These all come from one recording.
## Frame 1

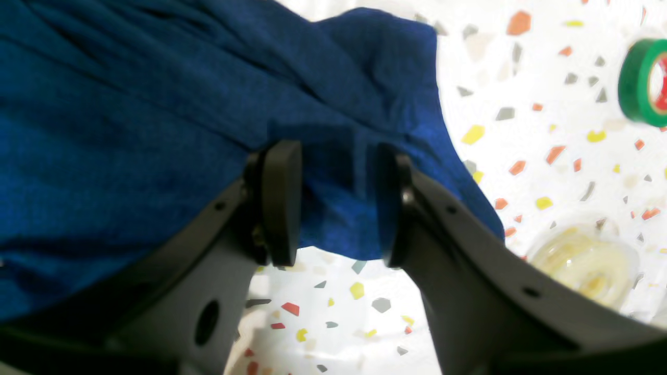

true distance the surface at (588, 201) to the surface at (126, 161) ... 282 millimetres.
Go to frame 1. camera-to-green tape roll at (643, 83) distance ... 159 millimetres.
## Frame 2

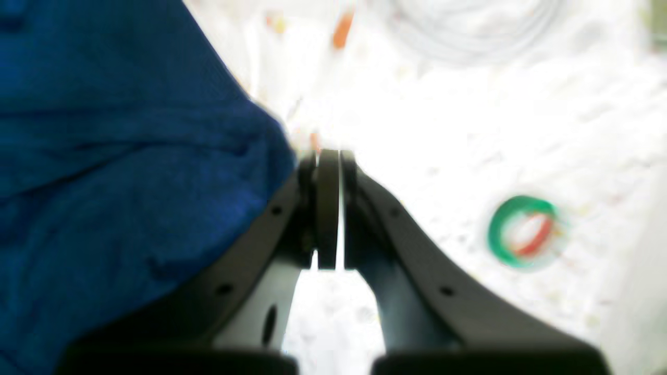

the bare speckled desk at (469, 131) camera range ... 179 millimetres.
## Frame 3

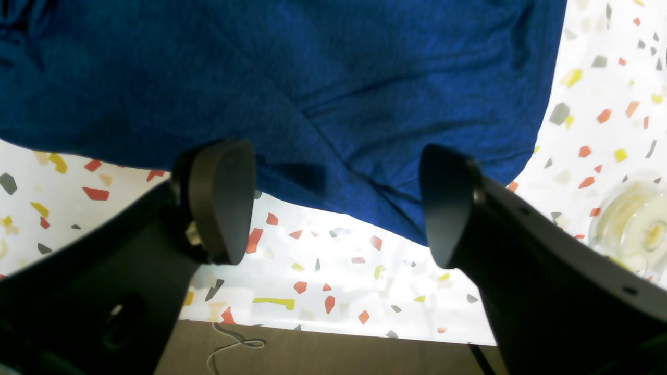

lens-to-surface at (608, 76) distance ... 184 millimetres.
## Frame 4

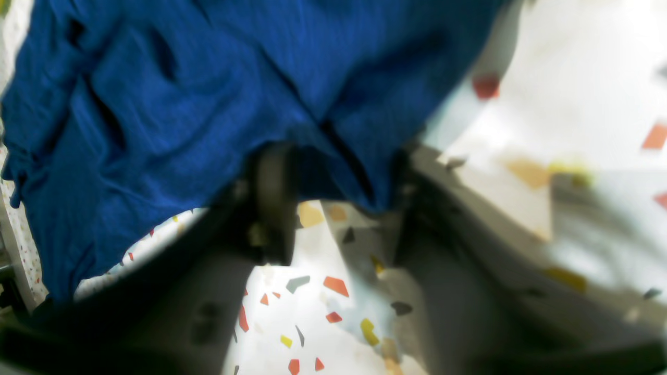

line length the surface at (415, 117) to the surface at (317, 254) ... 82 millimetres.
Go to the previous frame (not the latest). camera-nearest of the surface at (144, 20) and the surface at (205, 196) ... The surface at (205, 196).
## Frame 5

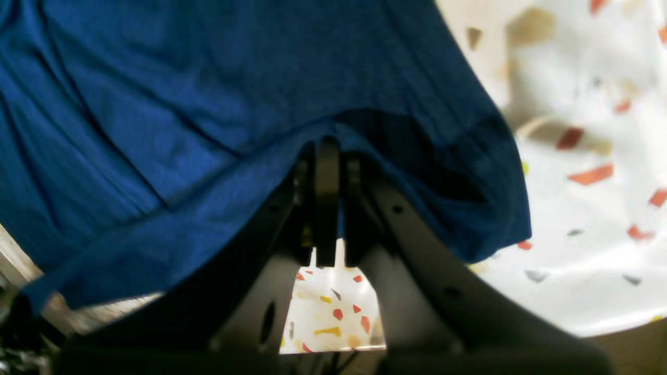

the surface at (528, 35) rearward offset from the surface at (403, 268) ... 28 millimetres.
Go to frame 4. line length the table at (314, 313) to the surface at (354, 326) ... 25 millimetres.
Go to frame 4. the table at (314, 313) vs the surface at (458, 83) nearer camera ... The surface at (458, 83).
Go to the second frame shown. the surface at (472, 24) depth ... 160 millimetres.
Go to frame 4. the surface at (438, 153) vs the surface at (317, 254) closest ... The surface at (438, 153).
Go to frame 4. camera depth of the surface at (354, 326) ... 135 millimetres.
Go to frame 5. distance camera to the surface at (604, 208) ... 112 millimetres.
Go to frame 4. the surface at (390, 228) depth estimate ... 109 millimetres.
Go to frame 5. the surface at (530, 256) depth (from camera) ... 136 millimetres.
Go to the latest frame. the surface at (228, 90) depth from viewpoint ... 140 millimetres.
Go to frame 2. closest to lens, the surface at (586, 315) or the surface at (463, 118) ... The surface at (463, 118).
